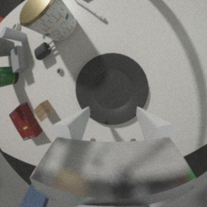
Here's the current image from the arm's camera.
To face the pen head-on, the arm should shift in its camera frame up.
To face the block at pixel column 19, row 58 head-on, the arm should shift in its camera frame up.
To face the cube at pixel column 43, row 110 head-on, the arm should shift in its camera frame down.
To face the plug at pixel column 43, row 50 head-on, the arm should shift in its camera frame up.
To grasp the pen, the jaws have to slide left.
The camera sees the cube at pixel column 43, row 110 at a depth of 7 in.
